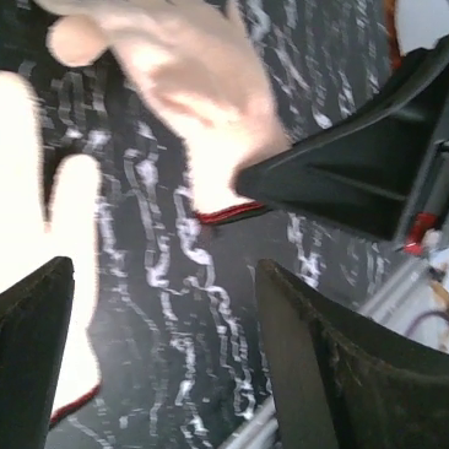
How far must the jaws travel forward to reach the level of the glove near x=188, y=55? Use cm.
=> 14.5 centimeters.
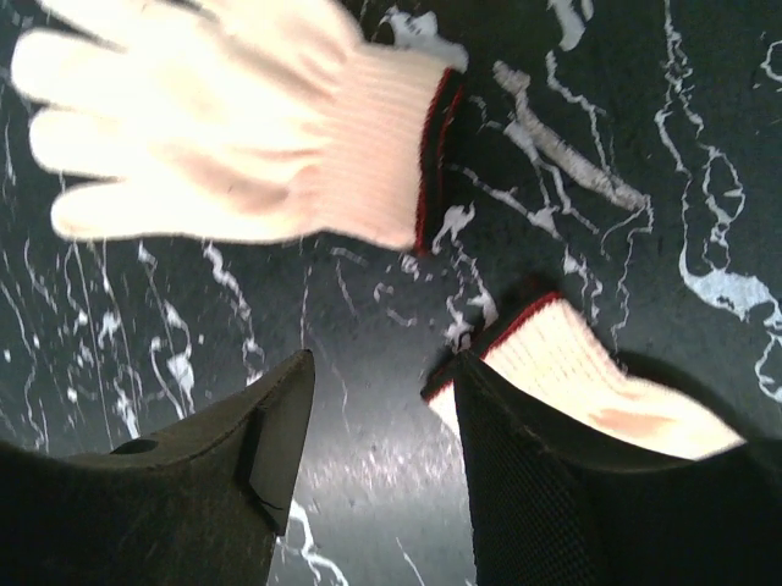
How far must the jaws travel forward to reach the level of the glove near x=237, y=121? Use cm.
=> 10.4 centimeters.
